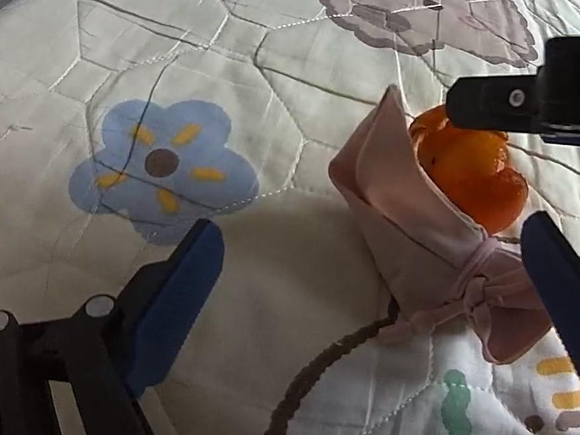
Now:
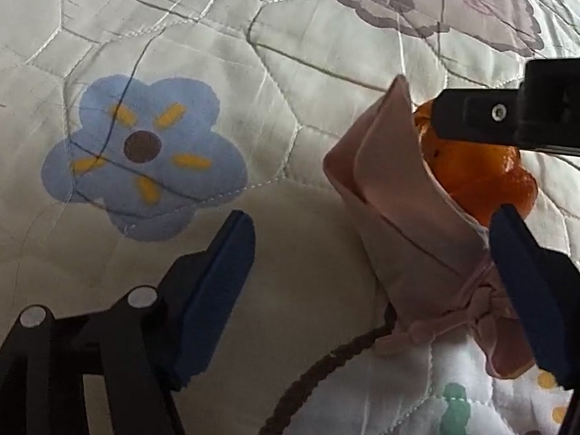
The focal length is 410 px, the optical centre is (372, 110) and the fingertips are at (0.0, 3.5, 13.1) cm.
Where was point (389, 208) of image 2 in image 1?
[390, 209]
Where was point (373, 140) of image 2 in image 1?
[371, 147]
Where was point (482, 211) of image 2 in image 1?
[476, 210]
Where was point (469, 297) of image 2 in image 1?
[464, 288]
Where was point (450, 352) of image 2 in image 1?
[450, 341]
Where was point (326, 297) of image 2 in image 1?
[333, 292]
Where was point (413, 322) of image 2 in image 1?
[414, 313]
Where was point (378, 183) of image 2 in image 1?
[378, 187]
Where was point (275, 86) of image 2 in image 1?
[281, 105]
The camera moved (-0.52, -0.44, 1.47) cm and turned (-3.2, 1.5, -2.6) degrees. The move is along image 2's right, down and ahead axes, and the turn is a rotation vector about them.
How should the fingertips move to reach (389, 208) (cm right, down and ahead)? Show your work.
Same point in image 1: (390, 209)
Lens distortion: small
Corrected for the turn = (390, 209) rotated by (3.2, -1.5, 2.6) degrees = (375, 185)
Parallax in y = 185 - 208 = -23 px
Pixels from centre = 185 - 110 = 75 px
Depth = (focal length * move down - pixels from centre * move ahead) / parallax = (410 * (-0.44) - 75 * 1.47) / (-23) = (-180.4 - 110.25) / (-23) = -290.65 / (-23) = 12.6 cm
Right of the camera = (x - centre x) * depth / focal length = (389 - 372) * 12.6 / 410 = 0.5 cm
Down from the camera = (y - centre y) * depth / focal length = (208 - 110) * 12.6 / 410 = 3.0 cm
Offset = (right, down, depth) - fingertips = (0.5, 3.0, 12.6) - (0.0, 3.5, 13.1) = (0.5, -0.5, -0.5) cm
Would the fingertips close on that exact spot? yes
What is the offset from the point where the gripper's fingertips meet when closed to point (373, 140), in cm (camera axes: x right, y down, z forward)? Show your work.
Same point in image 1: (371, 147)
Lens distortion: small
Corrected for the turn = (371, 147) rotated by (3.2, -1.5, 2.6) degrees = (359, 124)
Parallax in y = 124 - 140 = -16 px
Pixels from centre = 124 - 110 = 14 px
Depth = (focal length * move down - pixels from centre * move ahead) / parallax = (410 * (-0.44) - 14 * 1.47) / (-16) = (-180.4 - 20.58) / (-16) = -200.98 / (-16) = 12.6 cm
Right of the camera = (x - centre x) * depth / focal length = (373 - 372) * 12.6 / 410 = 0.0 cm
Down from the camera = (y - centre y) * depth / focal length = (140 - 110) * 12.6 / 410 = 0.9 cm
Offset = (right, down, depth) - fingertips = (0.0, 0.9, 12.6) - (0.0, 3.5, 13.1) = (0.0, -2.6, -0.5) cm
Would the fingertips close on that exact spot? no
